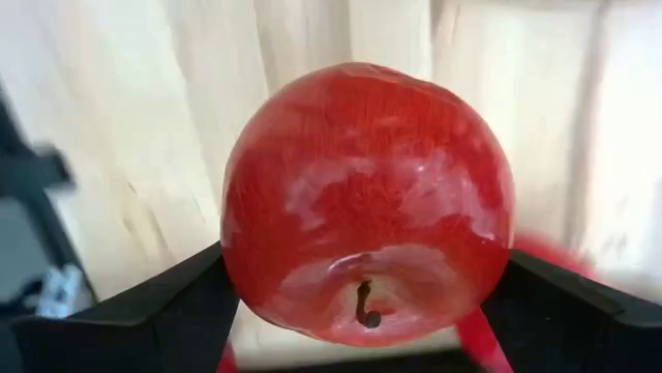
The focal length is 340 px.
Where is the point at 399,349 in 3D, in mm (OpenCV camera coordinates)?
(54, 121, 249)

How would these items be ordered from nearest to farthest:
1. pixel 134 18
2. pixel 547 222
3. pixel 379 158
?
pixel 379 158 → pixel 134 18 → pixel 547 222

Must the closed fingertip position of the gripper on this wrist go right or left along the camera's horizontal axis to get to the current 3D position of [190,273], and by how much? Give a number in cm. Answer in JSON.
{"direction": "left", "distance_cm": 4.1}

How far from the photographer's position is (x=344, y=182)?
2.69 inches

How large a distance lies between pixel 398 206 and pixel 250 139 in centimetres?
3.6

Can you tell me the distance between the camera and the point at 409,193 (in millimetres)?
69

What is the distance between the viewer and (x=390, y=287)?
0.264ft

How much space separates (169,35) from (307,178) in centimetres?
15.2

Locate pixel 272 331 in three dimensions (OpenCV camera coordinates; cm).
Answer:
(-4.0, 10.4, 24.1)

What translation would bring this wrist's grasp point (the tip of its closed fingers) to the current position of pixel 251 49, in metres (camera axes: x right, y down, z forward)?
(-0.051, -0.092, 0.068)

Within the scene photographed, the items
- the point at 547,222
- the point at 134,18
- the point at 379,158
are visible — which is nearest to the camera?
the point at 379,158

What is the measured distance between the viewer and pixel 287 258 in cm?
7.4

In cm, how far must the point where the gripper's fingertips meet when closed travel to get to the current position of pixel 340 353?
17.6

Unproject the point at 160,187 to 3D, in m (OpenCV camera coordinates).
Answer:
(-0.101, 0.000, 0.202)

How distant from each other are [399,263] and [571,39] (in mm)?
183

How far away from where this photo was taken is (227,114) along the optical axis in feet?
0.62

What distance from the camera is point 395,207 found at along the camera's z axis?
0.07 meters

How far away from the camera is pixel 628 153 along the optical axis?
0.20m

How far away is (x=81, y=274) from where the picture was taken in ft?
0.73

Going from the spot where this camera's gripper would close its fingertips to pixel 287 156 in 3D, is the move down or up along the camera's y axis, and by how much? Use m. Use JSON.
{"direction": "up", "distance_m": 0.025}

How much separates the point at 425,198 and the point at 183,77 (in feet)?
0.53

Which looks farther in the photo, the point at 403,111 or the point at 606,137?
the point at 606,137

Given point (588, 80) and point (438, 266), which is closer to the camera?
point (438, 266)

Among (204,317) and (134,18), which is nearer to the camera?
(204,317)

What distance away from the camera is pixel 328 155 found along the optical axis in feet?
0.22

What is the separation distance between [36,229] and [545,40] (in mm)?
321

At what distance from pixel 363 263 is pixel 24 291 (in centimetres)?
26.5
